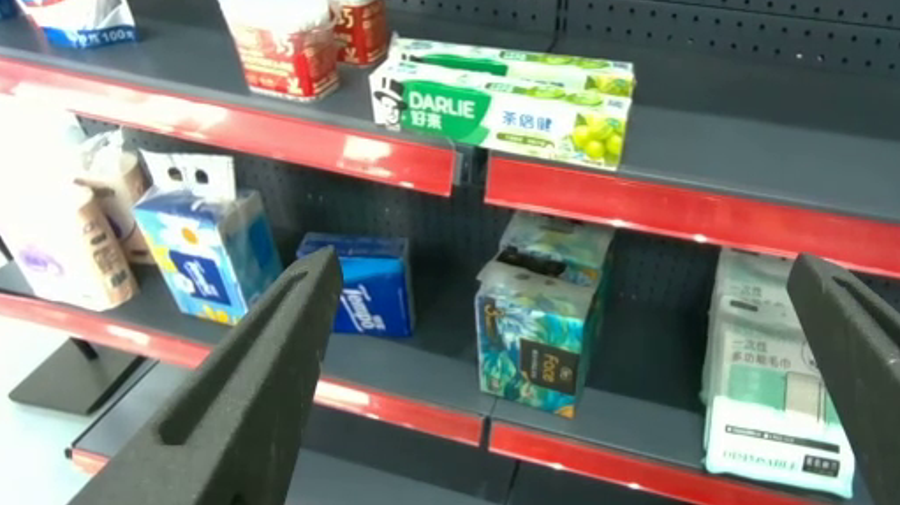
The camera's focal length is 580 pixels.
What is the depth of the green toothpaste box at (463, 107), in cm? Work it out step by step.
Actual span ≈ 21.7 cm
Edge pixels: (371, 92), (623, 134)
Span in the image = √((623 - 371)² + (134 - 92)²) = 255 px
Distance = focal length × actual span / span in the image = 580 × 21.7 / 255 = 49.4 cm
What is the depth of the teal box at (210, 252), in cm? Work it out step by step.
Actual span ≈ 15.8 cm
Edge pixels: (161, 268), (270, 234)
Span in the image = √((270 - 161)² + (268 - 234)²) = 114 px
Distance = focal length × actual span / span in the image = 580 × 15.8 / 114 = 80.4 cm
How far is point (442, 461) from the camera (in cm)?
112.9
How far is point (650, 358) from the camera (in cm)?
86.7
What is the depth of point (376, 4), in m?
0.583
